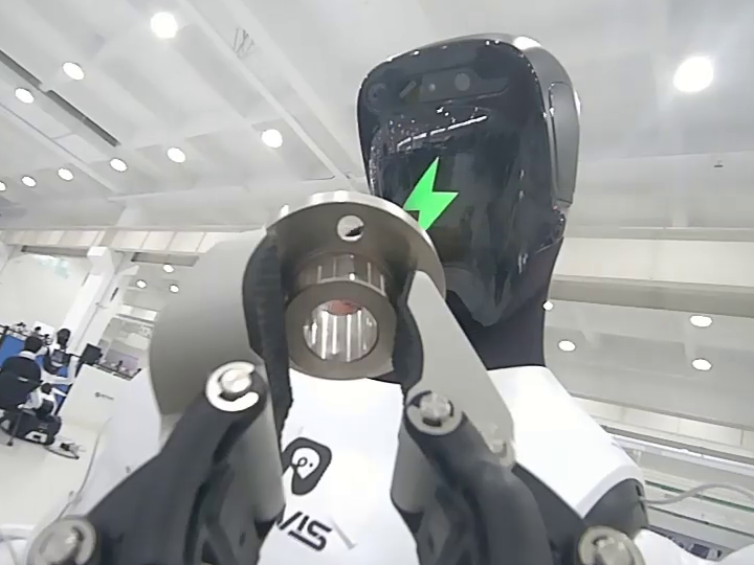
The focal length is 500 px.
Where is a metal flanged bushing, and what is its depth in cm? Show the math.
Position in the image: (353, 251)
Endpoints: (346, 192), (376, 374)
Size in the image = sqrt((376 - 346)^2 + (374 - 192)^2) = 184 px
Actual size ≈ 5.0 cm
Distance = focal length * actual size / size in the image = 500 * 5.0 / 184 = 13.6 cm
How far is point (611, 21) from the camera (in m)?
4.123
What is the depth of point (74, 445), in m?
5.566
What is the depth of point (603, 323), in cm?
652.2
